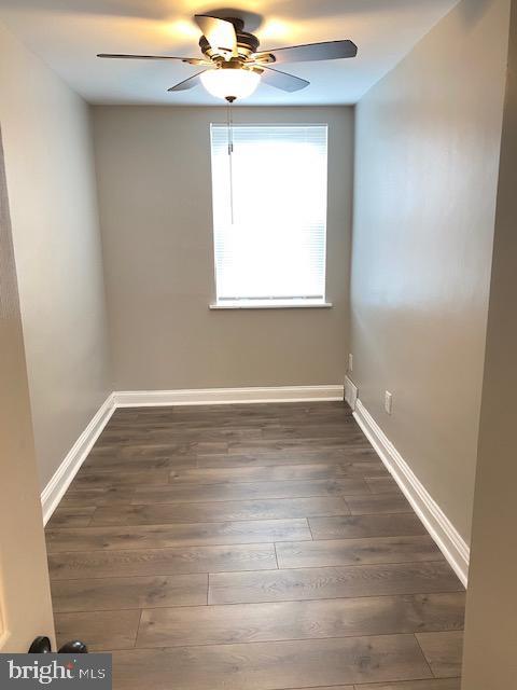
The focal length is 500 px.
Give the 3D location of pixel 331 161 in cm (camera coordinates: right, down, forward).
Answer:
(58, -147, 404)

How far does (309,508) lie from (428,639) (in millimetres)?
963

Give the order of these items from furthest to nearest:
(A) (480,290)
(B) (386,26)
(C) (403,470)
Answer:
(C) (403,470)
(B) (386,26)
(A) (480,290)

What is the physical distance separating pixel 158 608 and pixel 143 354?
254 cm

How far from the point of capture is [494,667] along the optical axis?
111 centimetres

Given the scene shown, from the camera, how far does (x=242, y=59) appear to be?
7.74ft

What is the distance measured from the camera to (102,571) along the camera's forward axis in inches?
88.6

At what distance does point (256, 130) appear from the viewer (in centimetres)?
397

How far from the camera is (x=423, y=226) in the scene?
257 cm

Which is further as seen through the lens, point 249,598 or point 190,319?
point 190,319

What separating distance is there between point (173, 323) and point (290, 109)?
6.41 feet

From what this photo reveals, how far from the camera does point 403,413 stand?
2953 millimetres

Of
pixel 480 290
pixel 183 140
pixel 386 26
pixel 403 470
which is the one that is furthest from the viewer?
pixel 183 140

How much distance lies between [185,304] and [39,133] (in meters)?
1.79

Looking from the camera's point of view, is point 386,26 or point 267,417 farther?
point 267,417

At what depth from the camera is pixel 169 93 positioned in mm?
3457

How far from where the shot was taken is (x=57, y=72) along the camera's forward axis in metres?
3.00

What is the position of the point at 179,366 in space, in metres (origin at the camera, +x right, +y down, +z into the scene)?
(-0.68, 0.18, 4.34)

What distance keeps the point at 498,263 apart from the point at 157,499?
7.64ft

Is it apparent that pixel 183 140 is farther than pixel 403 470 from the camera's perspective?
Yes

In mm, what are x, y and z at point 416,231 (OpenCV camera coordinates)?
(838, -603, 2674)

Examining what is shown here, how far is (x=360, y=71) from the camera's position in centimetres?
304

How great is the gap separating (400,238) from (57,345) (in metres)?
2.10
